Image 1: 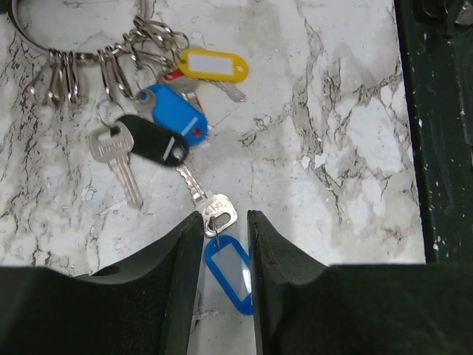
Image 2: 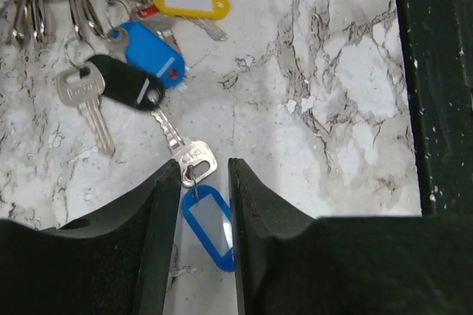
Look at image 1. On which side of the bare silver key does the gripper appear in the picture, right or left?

Right

